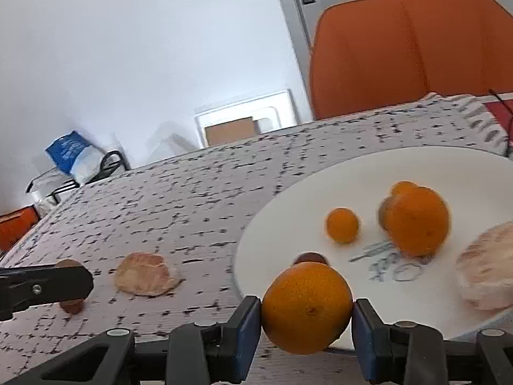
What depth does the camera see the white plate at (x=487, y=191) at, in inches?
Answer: Somewhere near 10.5in.
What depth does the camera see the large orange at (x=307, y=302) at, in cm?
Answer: Somewhere near 12.8cm.
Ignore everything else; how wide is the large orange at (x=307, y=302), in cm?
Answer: 3.2cm or so.
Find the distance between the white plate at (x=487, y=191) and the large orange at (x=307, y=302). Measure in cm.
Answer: Estimated: 19.4cm.
